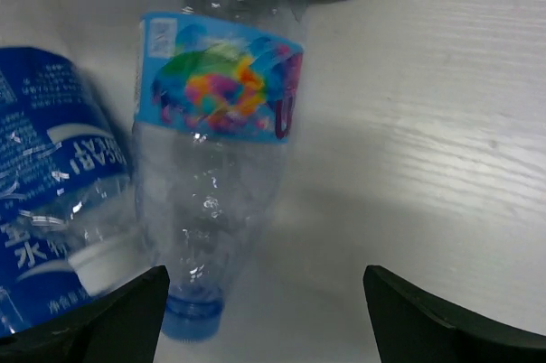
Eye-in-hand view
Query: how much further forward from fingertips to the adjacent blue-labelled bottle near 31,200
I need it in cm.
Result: The adjacent blue-labelled bottle near 31,200 is 3.1 cm ahead.
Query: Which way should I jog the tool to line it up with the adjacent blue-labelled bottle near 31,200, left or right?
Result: Should be left.
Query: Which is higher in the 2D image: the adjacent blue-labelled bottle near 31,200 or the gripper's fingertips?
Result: In the 2D image, the adjacent blue-labelled bottle near 31,200 appears higher than the gripper's fingertips.
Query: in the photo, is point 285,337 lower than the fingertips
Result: Yes.
